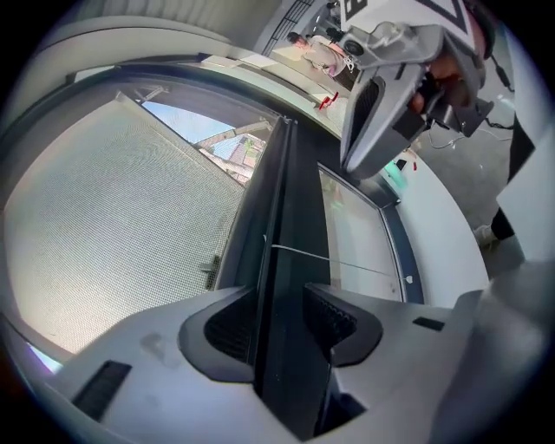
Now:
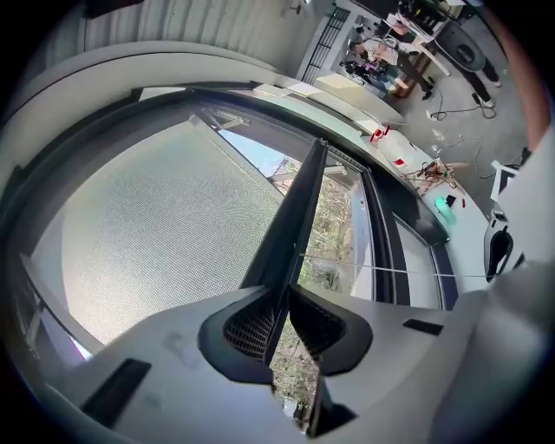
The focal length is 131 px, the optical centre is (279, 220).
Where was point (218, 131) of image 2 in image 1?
[142, 104]
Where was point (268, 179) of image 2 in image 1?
[196, 148]
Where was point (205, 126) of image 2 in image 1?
[131, 101]
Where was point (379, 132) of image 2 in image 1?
[328, 99]
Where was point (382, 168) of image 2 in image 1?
[314, 122]
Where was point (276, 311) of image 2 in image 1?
on the gripper
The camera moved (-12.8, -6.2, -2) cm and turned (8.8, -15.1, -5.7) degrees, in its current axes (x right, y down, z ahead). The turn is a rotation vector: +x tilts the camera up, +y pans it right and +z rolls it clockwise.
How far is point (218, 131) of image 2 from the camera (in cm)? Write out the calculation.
In image 1: (142, 104)
Lens distortion: too large to triangulate
Depth by eye ~ 46.4 cm
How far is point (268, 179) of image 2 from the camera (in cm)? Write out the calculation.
In image 1: (196, 148)
Lens distortion: too large to triangulate
Depth by eye ~ 56.1 cm
